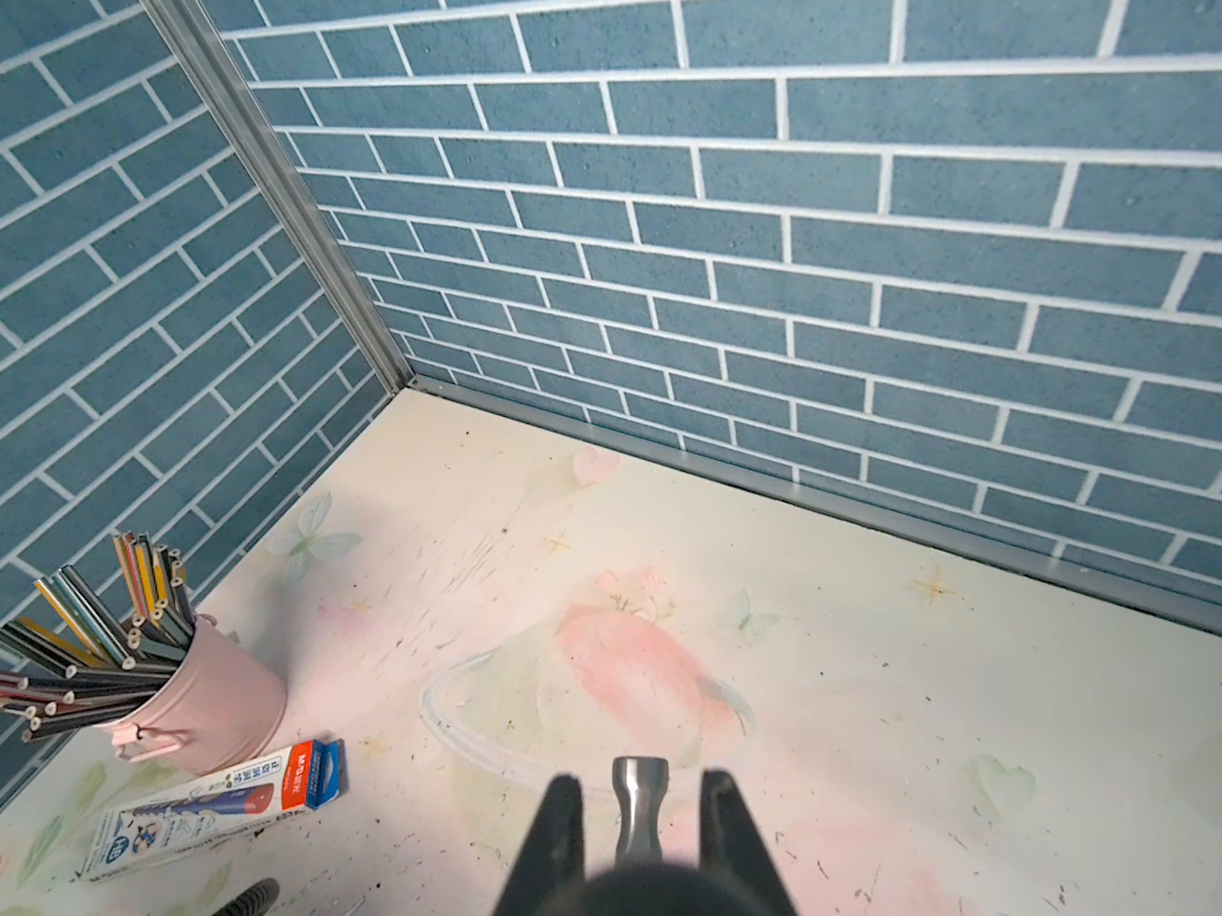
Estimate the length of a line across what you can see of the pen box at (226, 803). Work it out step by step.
True size ≈ 20.6 cm
Edges: (89, 850), (339, 765)
Apparent size = √((339 − 89)² + (850 − 765)²) = 264 px
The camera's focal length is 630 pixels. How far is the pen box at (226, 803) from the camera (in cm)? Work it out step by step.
Depth = focal length × true size ÷ apparent size = 630 × 20.6 ÷ 264 = 49.2 cm
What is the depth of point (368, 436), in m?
0.770
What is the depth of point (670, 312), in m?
0.544
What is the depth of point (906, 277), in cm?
41.3
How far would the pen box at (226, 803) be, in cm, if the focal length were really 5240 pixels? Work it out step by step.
Depth = focal length × true size ÷ apparent size = 5240 × 20.6 ÷ 264 = 408.9 cm
